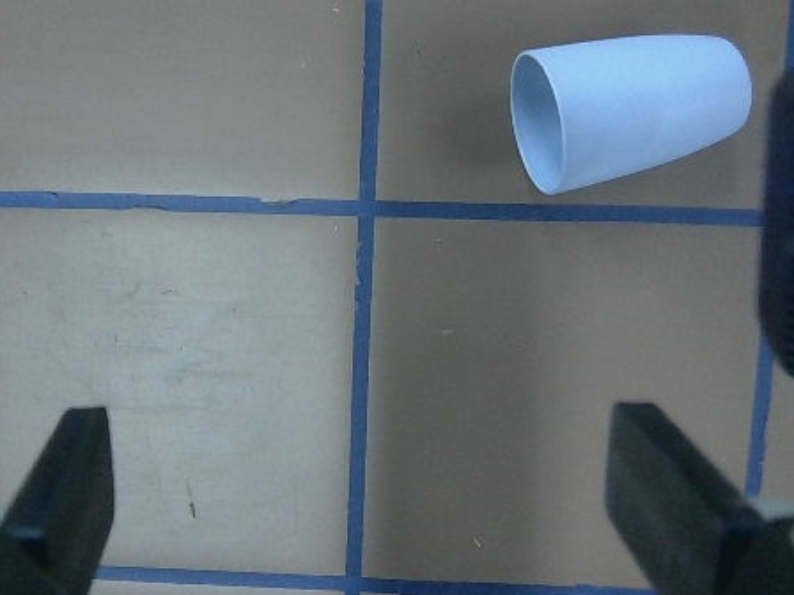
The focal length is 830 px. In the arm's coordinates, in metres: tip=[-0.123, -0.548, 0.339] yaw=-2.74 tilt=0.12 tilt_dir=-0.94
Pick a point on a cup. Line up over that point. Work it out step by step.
Cup: at (649, 110)
Spot straight below the gripper: (348, 233)
Offset right in the image ≈ 0.151 m
Offset up in the image ≈ 0.067 m
Image right, in the arm's axes = (cos(yaw), sin(yaw)) = (cos(-2.74), sin(-2.74)) = (-0.920, -0.391)
Image up, in the arm's axes = (-sin(yaw), cos(yaw)) = (0.391, -0.920)
Move = offset right · image right + offset up · image up = 0.151 · (-0.920, -0.391) + 0.067 · (0.391, -0.920) = (-0.113, -0.121) m
Goal = tip + move = (-0.123, -0.548) + (-0.113, -0.121) = (-0.236, -0.669) m
Distance to move = √((-0.113)² + (-0.121)²) = 0.166 m
Lined up to begin with (within 0.02 m)? 0.166 ≥ 0.02, so no
